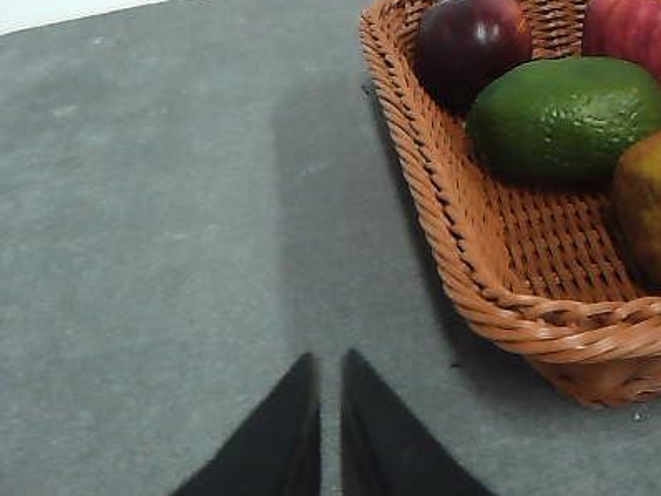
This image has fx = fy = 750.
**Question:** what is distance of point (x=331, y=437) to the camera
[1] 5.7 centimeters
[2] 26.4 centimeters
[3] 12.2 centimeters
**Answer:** 2

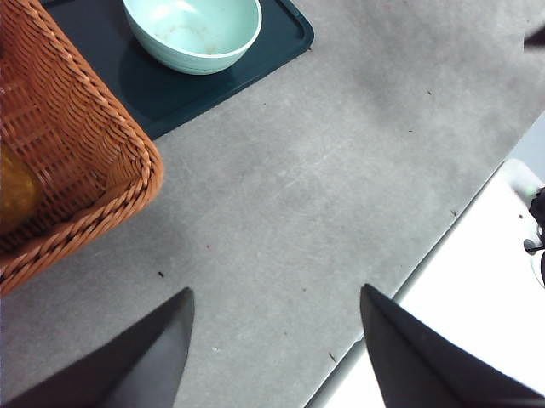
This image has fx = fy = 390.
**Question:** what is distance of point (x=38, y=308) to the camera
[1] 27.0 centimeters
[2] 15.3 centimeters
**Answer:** 1

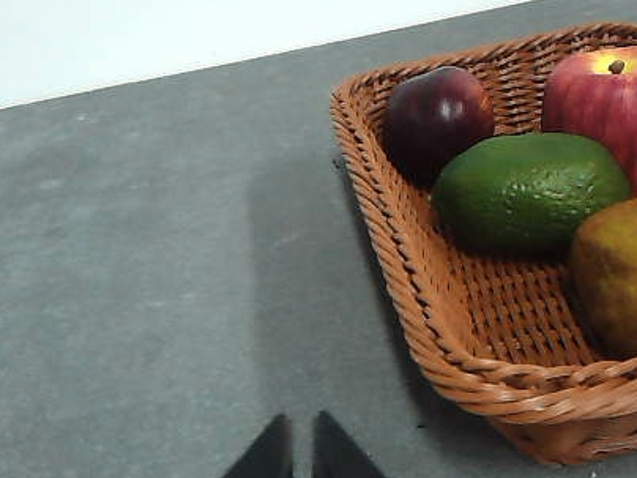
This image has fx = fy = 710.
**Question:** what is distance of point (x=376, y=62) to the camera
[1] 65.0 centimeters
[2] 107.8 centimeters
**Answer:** 1

